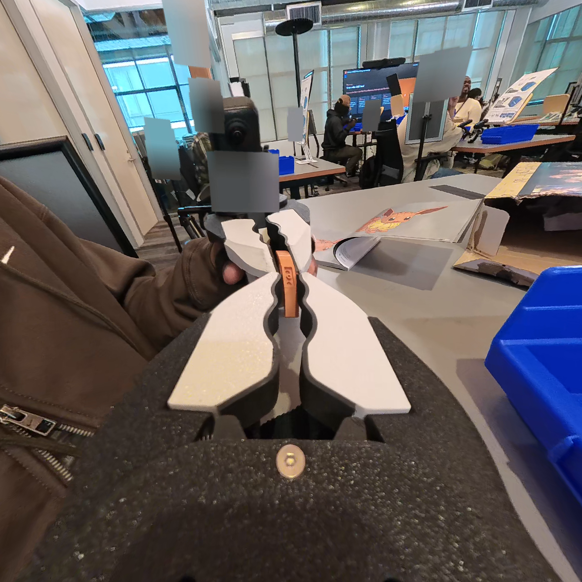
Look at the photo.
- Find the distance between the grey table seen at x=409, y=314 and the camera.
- About 27.2cm
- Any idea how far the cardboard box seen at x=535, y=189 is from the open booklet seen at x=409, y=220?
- About 18.0cm
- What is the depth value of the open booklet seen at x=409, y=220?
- About 32.3cm
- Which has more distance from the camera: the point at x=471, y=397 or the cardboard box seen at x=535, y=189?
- The cardboard box seen at x=535, y=189
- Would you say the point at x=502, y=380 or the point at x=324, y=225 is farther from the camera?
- The point at x=324, y=225
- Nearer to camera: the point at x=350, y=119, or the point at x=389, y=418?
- The point at x=389, y=418
